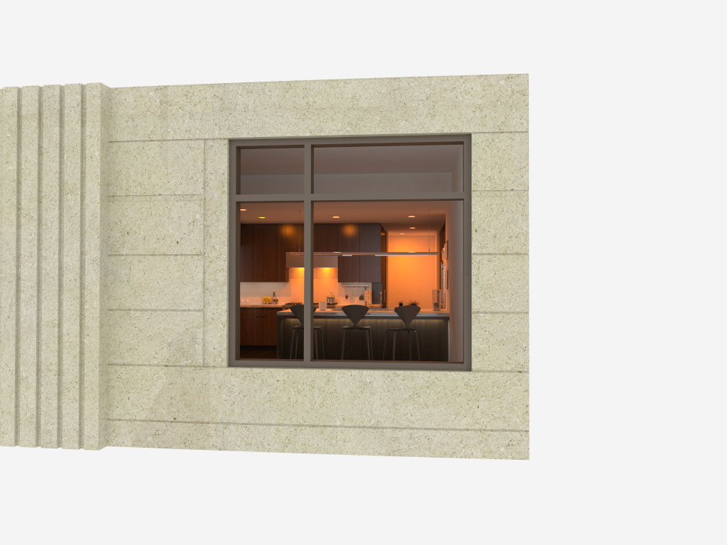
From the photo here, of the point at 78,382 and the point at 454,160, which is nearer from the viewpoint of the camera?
the point at 78,382

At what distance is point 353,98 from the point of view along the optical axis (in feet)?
19.3

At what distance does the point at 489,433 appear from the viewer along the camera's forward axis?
5.74 meters

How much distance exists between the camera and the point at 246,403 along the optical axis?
5.98m

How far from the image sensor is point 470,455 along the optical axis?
5752 mm

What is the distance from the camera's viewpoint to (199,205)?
606 cm

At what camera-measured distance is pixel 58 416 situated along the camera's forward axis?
6090mm

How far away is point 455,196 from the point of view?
19.3 feet

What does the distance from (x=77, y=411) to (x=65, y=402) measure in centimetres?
15

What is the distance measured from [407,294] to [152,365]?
36.0ft

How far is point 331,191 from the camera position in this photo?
9.36 m

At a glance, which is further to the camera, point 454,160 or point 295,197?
point 454,160

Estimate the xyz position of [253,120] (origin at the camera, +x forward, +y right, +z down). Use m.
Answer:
(6.00, -1.05, -1.44)

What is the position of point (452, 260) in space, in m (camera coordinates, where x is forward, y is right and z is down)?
(8.91, 1.26, -0.17)

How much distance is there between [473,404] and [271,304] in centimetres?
764

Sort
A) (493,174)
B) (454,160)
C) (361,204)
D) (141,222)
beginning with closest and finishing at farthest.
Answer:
1. (493,174)
2. (141,222)
3. (454,160)
4. (361,204)

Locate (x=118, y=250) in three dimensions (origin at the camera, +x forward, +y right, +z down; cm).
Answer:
(616, -240, -22)

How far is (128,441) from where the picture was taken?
6128 millimetres

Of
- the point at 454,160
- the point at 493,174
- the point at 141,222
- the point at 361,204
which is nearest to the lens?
the point at 493,174

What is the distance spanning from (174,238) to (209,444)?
6.58 feet

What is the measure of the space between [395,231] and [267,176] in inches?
245

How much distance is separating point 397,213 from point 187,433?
6.13m
